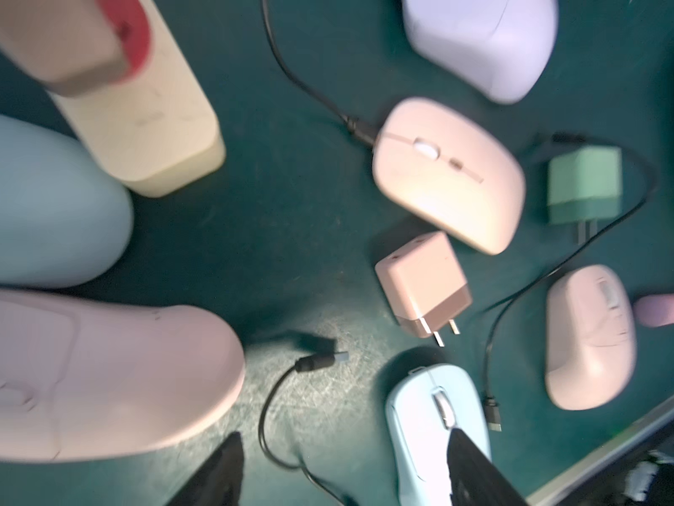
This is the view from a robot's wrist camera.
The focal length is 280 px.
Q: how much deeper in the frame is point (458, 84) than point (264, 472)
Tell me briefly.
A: 0.034 m behind.
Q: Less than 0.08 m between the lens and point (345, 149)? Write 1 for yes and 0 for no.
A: 0
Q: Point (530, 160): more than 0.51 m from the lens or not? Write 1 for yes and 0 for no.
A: 0
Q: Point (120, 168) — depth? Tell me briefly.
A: Close to 0.110 m.
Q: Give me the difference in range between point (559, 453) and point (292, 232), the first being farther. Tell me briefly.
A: Estimated 0.070 m.
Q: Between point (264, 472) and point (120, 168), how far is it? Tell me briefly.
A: Best guess: 0.157 m.
